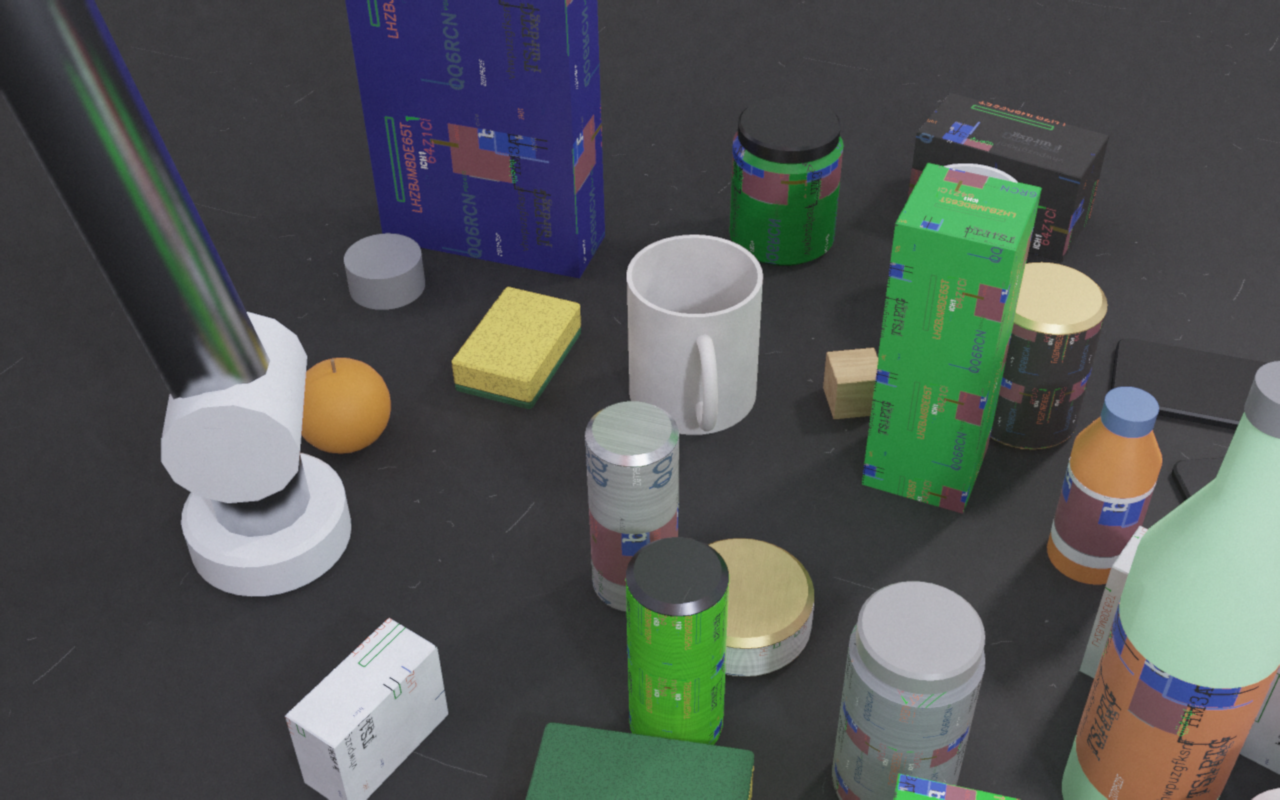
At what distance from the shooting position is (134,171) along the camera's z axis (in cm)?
72.1

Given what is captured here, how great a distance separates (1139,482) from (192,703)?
56.7 centimetres

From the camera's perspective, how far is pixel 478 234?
1145 mm

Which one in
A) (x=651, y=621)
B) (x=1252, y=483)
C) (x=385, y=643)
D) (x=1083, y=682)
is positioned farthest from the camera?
(x=1083, y=682)

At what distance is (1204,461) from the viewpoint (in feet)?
3.182

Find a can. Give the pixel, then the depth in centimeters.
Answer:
(629,489), 81.2 centimeters

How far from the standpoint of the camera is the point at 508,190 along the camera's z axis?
110.6 cm

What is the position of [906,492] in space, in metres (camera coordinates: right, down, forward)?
(0.176, 0.061, 0.956)

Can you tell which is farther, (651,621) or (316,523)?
(316,523)

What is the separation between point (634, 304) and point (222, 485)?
0.953ft

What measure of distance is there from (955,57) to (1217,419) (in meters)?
0.532

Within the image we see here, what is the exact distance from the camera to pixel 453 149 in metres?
1.097

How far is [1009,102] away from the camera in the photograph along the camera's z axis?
133.3 centimetres

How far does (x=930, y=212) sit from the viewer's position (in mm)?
832

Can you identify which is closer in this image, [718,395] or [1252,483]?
[1252,483]

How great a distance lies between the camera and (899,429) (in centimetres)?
92.3

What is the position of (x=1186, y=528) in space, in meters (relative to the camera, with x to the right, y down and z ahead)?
(0.242, 0.057, 0.641)

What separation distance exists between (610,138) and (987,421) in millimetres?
505
